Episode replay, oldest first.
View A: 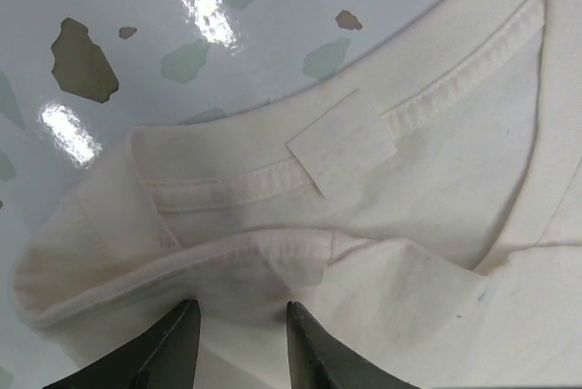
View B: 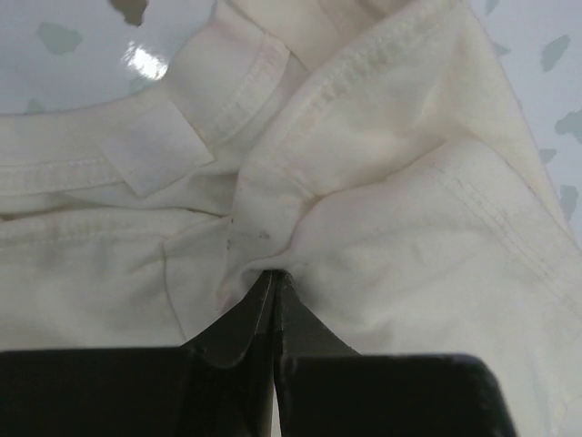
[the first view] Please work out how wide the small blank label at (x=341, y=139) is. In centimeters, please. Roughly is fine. 3
